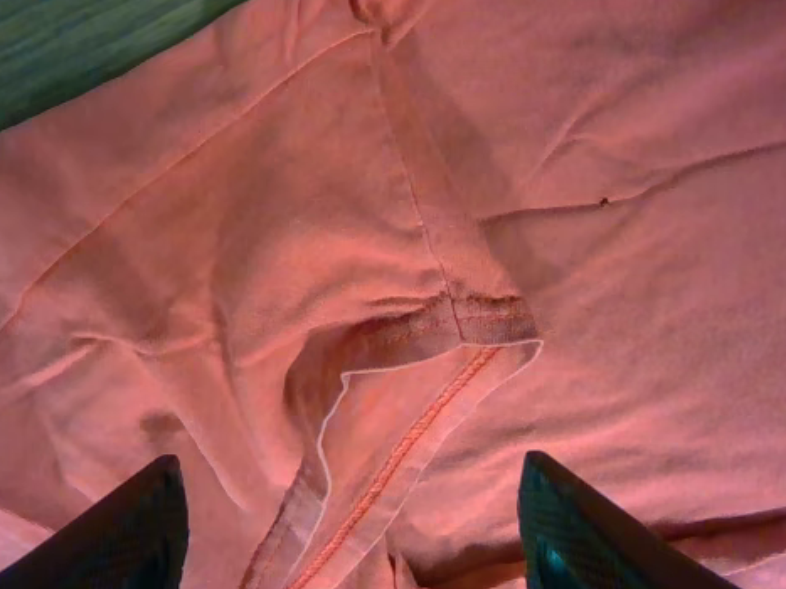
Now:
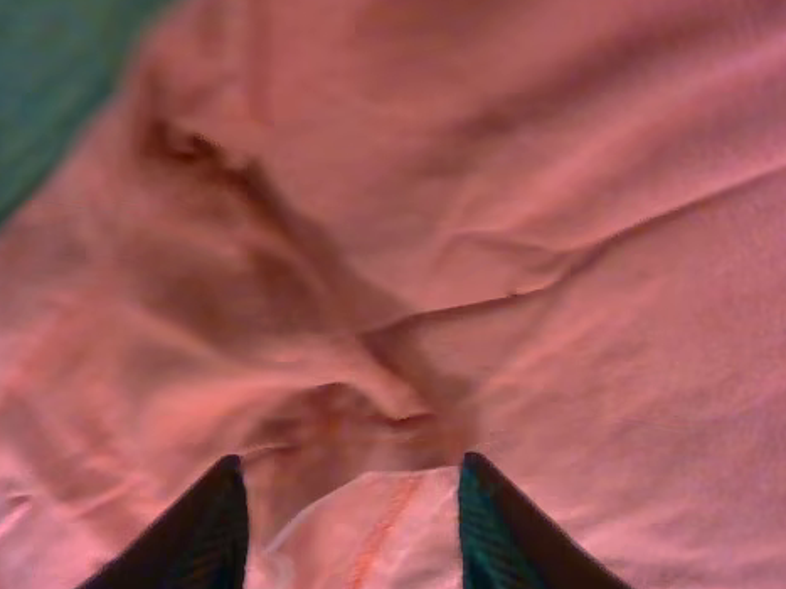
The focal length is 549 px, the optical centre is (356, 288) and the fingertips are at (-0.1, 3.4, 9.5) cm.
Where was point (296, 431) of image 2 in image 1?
[392, 298]
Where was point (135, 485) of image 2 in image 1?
[215, 337]
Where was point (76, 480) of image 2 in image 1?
[159, 323]
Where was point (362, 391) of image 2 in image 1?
[464, 268]
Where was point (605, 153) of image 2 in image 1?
[703, 92]
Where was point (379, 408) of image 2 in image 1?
[475, 285]
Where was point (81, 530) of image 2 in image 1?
[152, 373]
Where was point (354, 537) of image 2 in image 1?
[412, 412]
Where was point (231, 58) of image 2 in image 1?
out of view
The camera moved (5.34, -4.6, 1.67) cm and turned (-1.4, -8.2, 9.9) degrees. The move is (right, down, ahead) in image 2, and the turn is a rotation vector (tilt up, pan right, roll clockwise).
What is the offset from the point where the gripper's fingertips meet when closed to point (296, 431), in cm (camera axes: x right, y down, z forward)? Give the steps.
In image 1: (392, 298)
Lens distortion: small
Without the rotation = (392, 298) rotated by (1.4, 8.2, -9.9) degrees = (472, 271)
Parallax in x = 472 - 296 = 176 px
Pixels from centre = 472 - 356 = 116 px
Depth = (focal length * move right - pixels from centre * move ahead) / parallax = (549 * 5.34 - 116 * 1.67) / 176 = (2931.66 - 193.72) / 176 = 2737.94 / 176 = 15.6 cm
Right of the camera = (x - centre x) * depth / focal length = (296 - 356) * 15.6 / 549 = -1.7 cm
Down from the camera = (y - centre y) * depth / focal length = (431 - 288) * 15.6 / 549 = 4.1 cm
From the fingertips = (right, down, depth) - fingertips = (-1.7, 4.1, 15.6) - (-0.1, 3.4, 9.5) = (-1.6, 0.7, 6.1) cm
Between the fingers? no
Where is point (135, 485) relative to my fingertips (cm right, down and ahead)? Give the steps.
In image 1: (215, 337)
Lens distortion: small
Without the rotation = (215, 337) rotated by (1.4, 8.2, -9.9) degrees = (305, 339)
Parallax in x = 305 - 135 = 170 px
Pixels from centre = 305 - 356 = -51 px
Depth = (focal length * move right - pixels from centre * move ahead) / parallax = (549 * 5.34 - (-51) * 1.67) / 170 = (2931.66 - (-85.17)) / 170 = 3016.83 / 170 = 17.7 cm
Right of the camera = (x - centre x) * depth / focal length = (135 - 356) * 17.7 / 549 = -7.1 cm
Down from the camera = (y - centre y) * depth / focal length = (485 - 288) * 17.7 / 549 = 6.4 cm
From the fingertips = (right, down, depth) - fingertips = (-7.1, 6.4, 17.7) - (-0.1, 3.4, 9.5) = (-7.0, 3.0, 8.2) cm
Between the fingers? no
